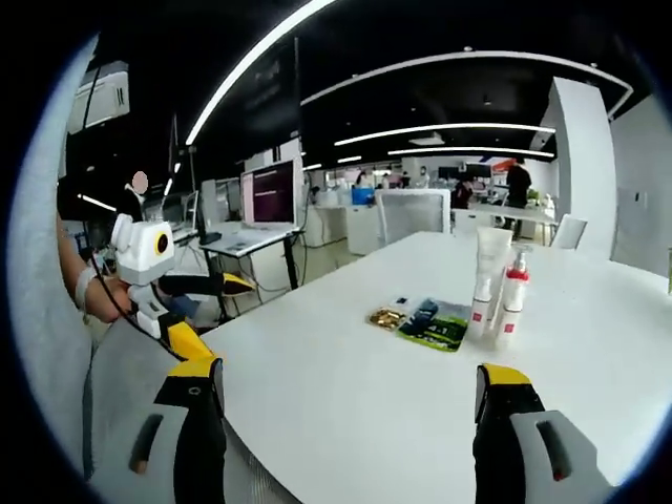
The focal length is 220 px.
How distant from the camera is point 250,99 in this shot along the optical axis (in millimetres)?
572

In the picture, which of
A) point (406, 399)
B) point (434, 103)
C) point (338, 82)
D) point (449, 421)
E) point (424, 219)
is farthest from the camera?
point (434, 103)

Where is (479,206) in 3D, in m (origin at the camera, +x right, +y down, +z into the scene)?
(1.625, -0.713, 2.399)

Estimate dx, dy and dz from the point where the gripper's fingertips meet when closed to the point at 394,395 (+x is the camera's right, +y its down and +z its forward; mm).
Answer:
(45, 113, 116)

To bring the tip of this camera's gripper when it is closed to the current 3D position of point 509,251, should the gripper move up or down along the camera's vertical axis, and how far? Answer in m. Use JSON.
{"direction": "up", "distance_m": 0.072}

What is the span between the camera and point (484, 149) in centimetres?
414.7

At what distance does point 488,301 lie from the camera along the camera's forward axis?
11.05 inches

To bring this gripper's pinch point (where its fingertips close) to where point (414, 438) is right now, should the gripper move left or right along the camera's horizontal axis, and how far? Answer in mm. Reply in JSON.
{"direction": "right", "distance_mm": 58}

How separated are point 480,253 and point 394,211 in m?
1.005

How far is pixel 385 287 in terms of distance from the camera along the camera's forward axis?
55.6 centimetres

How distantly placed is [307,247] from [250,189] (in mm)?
2992

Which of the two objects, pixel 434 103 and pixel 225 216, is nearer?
pixel 434 103

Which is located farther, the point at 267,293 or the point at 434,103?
the point at 434,103

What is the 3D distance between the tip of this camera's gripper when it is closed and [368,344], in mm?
236

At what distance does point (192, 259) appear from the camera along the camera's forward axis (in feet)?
4.422

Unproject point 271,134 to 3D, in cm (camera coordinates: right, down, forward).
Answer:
(-23.8, -38.8, 56.2)

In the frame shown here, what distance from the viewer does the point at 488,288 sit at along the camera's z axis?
10.98 inches

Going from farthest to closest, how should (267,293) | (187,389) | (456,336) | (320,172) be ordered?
1. (320,172)
2. (267,293)
3. (456,336)
4. (187,389)

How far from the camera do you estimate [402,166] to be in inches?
208.09

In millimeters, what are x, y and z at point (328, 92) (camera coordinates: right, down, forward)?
(-336, -2592, 2648)

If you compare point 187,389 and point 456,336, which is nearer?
point 187,389

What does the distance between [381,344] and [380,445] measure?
18.2 centimetres

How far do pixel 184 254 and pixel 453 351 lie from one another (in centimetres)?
170.4

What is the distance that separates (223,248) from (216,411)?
0.649 m

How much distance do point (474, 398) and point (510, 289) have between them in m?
0.158

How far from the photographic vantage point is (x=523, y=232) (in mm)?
3315

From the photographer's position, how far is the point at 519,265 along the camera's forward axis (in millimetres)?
257
